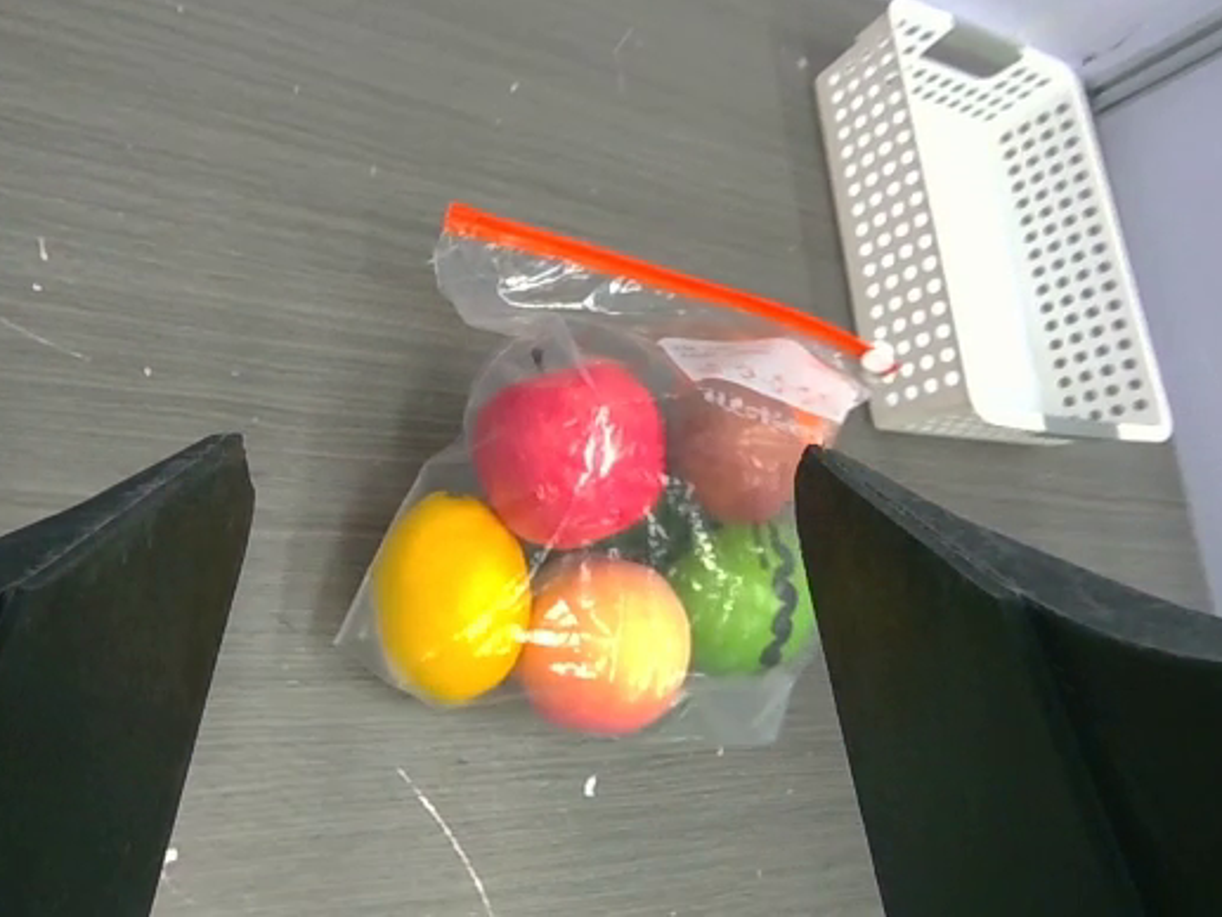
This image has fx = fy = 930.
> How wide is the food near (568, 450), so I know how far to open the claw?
Roughly 7.6 cm.
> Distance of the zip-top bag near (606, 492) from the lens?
Roughly 35.7 cm.
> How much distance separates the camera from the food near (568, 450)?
I'd estimate 35.1 cm.
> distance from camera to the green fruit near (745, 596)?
Estimated at 40.7 cm.
